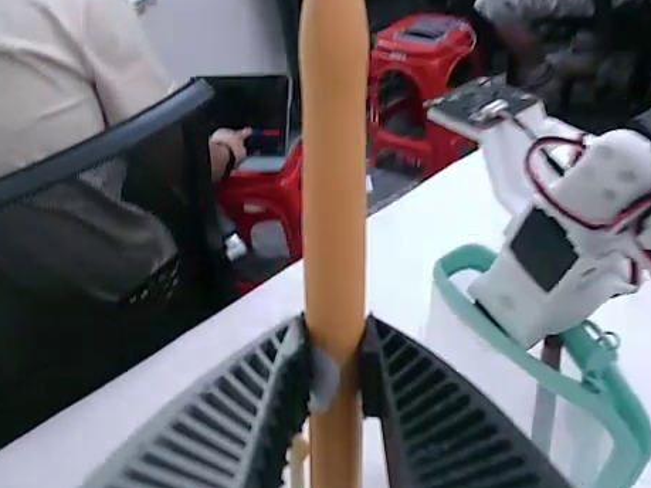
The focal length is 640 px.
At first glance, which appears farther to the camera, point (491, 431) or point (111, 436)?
point (111, 436)

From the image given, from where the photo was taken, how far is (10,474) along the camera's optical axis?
21.87 inches

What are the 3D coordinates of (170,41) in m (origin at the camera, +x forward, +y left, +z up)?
(2.227, 0.536, 0.702)

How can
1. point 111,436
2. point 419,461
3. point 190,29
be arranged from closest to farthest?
point 419,461 < point 111,436 < point 190,29

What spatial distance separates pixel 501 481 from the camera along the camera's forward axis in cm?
8.8

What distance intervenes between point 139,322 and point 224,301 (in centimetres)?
11.8

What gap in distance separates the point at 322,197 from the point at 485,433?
46 millimetres

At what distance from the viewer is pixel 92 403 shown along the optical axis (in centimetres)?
60.2

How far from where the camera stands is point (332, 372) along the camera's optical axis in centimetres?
12.4

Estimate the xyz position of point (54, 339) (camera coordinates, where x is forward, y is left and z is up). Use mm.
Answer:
(735, 300, -105)

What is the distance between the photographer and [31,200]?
653 millimetres

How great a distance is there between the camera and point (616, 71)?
1.97 metres

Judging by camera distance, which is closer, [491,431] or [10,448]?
[491,431]

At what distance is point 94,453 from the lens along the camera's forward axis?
1.824 feet

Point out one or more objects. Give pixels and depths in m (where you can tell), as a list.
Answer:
- yellow pencil [334,142]: 0.108 m
- clear pouch [604,402]

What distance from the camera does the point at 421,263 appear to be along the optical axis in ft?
2.20

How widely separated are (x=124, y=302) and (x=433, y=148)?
144.7 centimetres

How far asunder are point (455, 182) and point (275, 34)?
185.0cm
